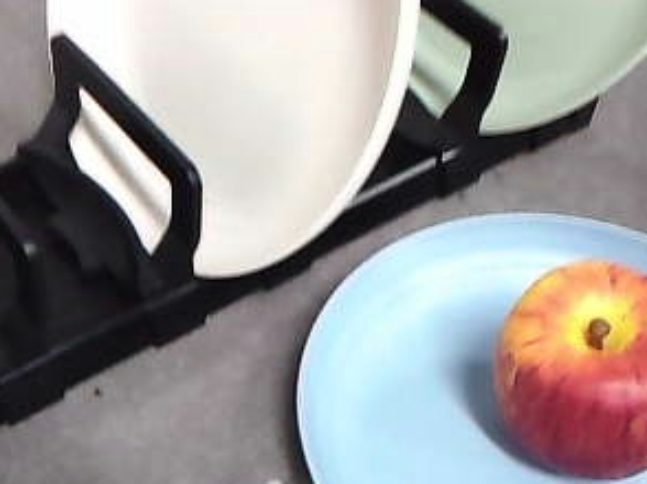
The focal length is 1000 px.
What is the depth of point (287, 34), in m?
0.374
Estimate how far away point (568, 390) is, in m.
0.342
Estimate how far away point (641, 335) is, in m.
0.342
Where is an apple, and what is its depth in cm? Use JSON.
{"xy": [599, 348], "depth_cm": 34.2}
